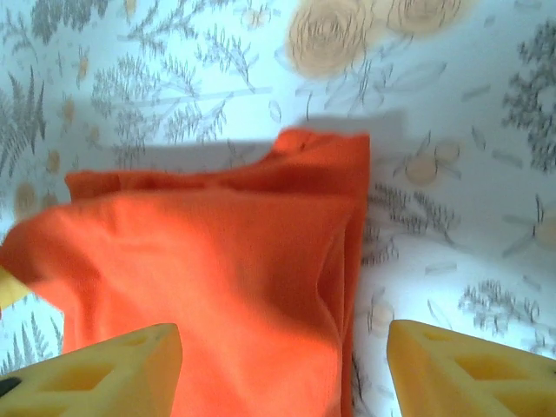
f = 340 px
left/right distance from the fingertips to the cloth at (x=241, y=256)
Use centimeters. I'd say 1.5 centimeters to the left.
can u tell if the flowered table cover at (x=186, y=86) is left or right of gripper The flowered table cover at (x=186, y=86)? left.
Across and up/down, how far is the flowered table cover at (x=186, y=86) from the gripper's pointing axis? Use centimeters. Go 5.5 centimeters to the left and 5.3 centimeters up.
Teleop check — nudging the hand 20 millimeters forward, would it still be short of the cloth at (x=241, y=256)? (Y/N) Y
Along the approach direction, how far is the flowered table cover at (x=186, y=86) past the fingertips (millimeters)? About 140 millimeters.
